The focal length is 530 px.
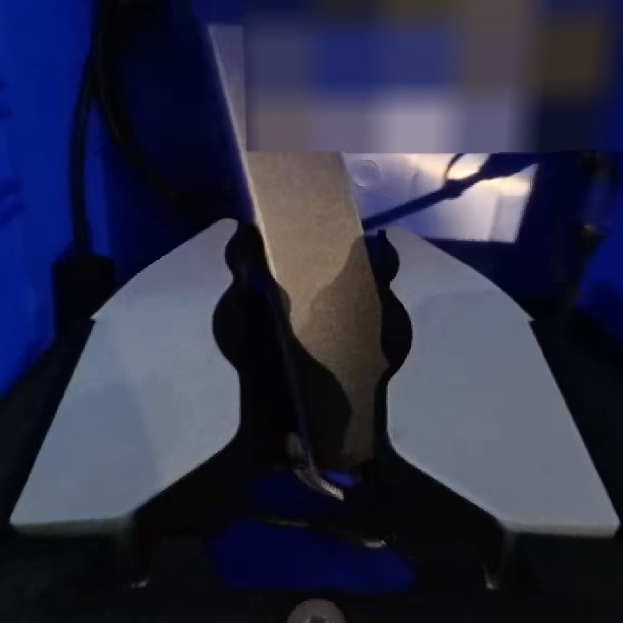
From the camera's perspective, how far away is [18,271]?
0.131m

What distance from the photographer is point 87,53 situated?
5.85 inches

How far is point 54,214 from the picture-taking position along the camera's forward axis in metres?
0.145

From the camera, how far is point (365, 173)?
185 mm

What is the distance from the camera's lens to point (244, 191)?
129 millimetres

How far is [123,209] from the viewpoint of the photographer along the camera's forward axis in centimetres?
18.1

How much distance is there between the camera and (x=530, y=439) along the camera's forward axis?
0.239 ft
